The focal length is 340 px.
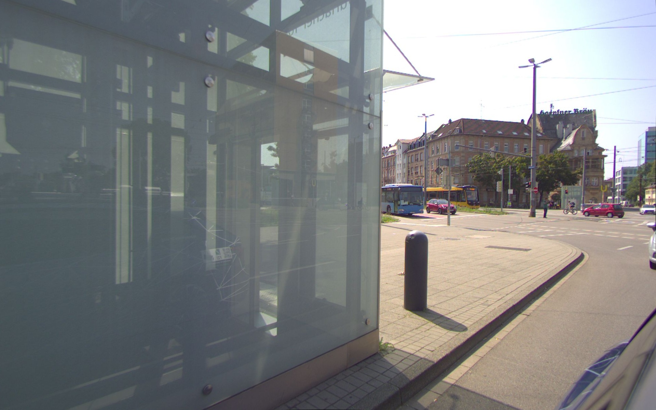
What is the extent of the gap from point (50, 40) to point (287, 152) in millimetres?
1329

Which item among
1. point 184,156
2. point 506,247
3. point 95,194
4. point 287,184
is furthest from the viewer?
point 506,247

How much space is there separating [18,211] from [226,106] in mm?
1051

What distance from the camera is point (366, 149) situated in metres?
2.98

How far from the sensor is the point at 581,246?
1089 centimetres

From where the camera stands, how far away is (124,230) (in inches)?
63.5

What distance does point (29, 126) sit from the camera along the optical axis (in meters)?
1.37

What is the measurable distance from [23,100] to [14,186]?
1.09 feet

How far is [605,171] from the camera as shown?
259 ft

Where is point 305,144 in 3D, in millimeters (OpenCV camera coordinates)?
(-131, -398, 2474)

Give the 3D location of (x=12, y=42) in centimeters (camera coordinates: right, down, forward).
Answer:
(-123, -60, 134)

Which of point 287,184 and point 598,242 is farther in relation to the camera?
point 598,242

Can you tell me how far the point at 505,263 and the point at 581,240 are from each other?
8.46m

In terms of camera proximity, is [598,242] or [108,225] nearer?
[108,225]

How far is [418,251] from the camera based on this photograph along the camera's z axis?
984 centimetres

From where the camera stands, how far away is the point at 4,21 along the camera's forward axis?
1293 mm

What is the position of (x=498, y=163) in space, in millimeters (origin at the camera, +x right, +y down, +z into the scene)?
(34358, -7093, 66654)

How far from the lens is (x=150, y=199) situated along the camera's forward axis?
1.71 m

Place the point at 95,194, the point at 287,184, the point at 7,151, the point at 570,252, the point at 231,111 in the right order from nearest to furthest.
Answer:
the point at 7,151 < the point at 95,194 < the point at 231,111 < the point at 287,184 < the point at 570,252

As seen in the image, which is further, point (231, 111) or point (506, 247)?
point (506, 247)

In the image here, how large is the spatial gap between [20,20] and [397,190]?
107 feet

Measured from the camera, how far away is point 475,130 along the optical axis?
74942 millimetres

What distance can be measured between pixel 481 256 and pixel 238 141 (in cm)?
817
